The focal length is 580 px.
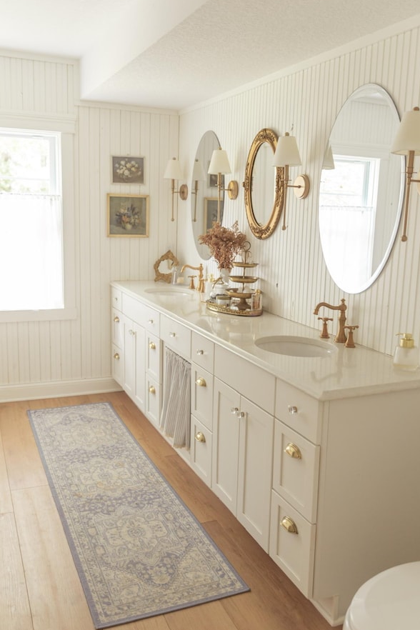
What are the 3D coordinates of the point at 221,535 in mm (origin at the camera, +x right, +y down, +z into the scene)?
(55, 1021, 2676)

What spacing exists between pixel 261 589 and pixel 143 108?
354 cm

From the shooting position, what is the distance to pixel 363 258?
2.51m

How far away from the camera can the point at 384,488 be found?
2.07 meters

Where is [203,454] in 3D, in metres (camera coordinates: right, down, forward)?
(-0.03, 0.72, 2.96)

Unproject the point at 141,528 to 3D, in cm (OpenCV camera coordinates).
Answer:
(-32, 100, 271)

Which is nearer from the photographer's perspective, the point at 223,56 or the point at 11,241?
the point at 223,56

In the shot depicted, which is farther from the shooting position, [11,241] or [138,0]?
[11,241]

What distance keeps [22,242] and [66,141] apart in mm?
825

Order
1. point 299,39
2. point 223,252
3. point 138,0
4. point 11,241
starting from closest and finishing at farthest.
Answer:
point 299,39 → point 138,0 → point 223,252 → point 11,241

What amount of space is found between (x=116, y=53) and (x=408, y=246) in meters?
2.08

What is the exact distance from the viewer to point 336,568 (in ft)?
6.67

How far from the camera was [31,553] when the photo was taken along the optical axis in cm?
253

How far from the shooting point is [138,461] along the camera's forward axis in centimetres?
345

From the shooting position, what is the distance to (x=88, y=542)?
8.53ft

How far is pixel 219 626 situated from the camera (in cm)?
210

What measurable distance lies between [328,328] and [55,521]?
1607 mm

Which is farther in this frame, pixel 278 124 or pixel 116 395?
pixel 116 395

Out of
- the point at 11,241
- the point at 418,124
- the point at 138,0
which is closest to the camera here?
the point at 418,124

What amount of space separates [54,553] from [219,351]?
114 centimetres

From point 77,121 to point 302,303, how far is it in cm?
242

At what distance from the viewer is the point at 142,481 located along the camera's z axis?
10.4 feet

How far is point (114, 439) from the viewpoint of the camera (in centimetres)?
376
